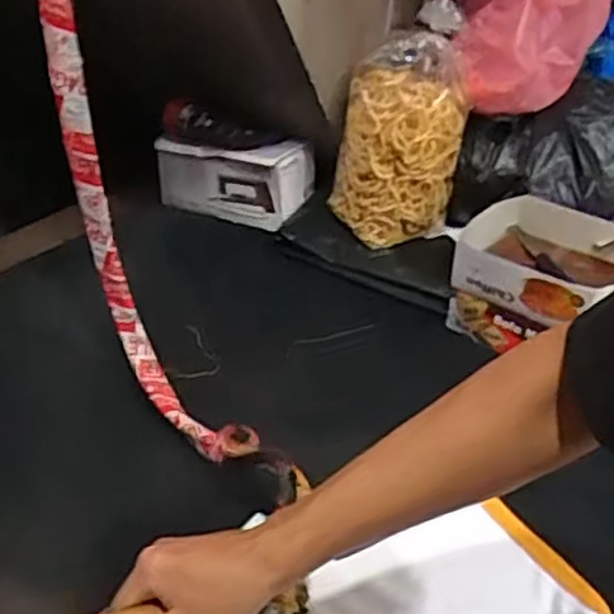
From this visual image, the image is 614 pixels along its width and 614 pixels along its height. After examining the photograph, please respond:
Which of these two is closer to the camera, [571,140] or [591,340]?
[591,340]

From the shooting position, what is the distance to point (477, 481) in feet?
1.728

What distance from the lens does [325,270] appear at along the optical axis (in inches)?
44.00

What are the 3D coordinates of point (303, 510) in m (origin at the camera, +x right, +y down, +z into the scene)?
(-0.002, 0.140, 0.530)

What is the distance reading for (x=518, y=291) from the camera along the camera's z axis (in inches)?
38.08

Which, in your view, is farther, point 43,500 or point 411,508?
point 43,500

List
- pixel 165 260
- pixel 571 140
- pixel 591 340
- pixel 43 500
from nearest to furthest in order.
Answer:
pixel 591 340, pixel 43 500, pixel 165 260, pixel 571 140

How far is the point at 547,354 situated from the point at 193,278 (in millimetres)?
604

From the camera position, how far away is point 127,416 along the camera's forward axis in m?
0.855

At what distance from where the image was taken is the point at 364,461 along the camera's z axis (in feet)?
1.775

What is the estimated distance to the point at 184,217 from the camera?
123.5 centimetres

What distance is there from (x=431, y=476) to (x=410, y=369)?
1.592 feet

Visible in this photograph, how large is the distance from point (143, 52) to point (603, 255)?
2.493ft

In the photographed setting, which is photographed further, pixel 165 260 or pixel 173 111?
pixel 173 111

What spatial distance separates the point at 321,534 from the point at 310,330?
20.47 inches

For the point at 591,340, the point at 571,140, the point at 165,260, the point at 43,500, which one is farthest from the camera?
the point at 571,140

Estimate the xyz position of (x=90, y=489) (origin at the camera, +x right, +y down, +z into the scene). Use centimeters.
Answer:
(-21.5, 18.1, 76.0)

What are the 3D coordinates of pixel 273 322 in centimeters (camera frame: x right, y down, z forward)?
(-4.5, 2.1, 102.3)

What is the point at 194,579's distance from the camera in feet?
1.679

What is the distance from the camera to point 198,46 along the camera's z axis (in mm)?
1323

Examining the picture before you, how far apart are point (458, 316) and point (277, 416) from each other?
29.1 cm

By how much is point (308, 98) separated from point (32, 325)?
52.8 centimetres

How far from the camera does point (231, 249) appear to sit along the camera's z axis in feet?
3.685
